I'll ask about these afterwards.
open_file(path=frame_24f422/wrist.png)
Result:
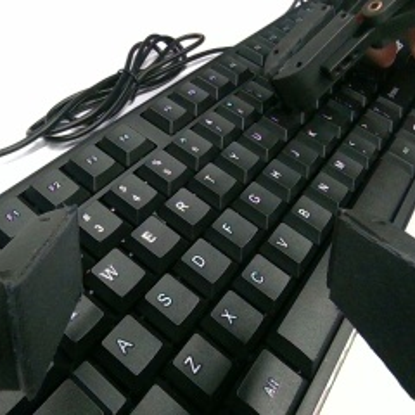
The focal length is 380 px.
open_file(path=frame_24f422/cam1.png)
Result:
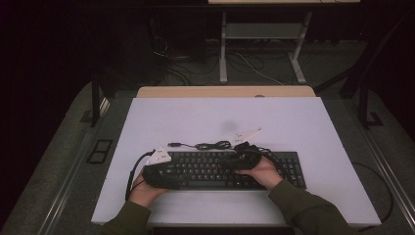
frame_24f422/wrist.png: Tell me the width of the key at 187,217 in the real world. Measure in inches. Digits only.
0.6
